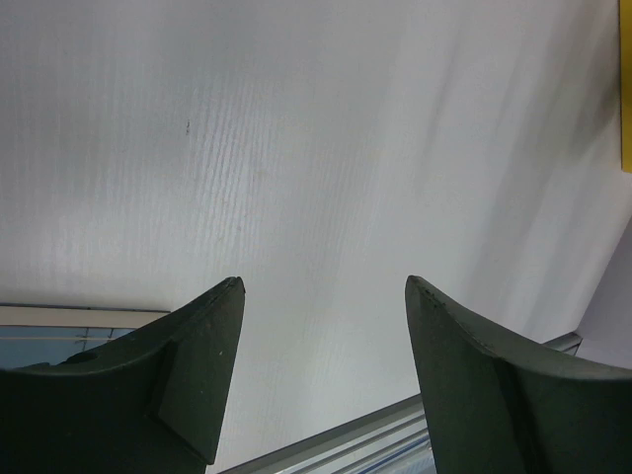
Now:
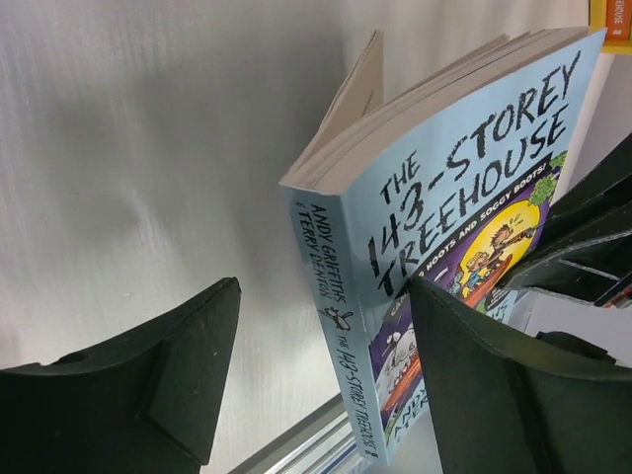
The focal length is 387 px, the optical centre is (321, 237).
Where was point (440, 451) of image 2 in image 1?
on the gripper
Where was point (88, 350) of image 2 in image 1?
on the gripper
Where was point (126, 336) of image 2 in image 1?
on the gripper
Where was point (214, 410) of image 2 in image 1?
on the gripper
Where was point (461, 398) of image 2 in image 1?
on the gripper
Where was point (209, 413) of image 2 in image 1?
on the gripper
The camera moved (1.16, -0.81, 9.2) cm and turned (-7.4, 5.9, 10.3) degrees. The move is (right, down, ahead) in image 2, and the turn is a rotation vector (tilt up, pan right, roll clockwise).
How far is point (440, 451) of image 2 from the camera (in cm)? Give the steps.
Same point in image 1: it moves with the camera, so can't triangulate
Depth by eye ≈ 10.7 cm
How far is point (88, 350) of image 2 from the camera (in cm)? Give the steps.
Same point in image 1: it moves with the camera, so can't triangulate
Depth by eye ≈ 8.0 cm
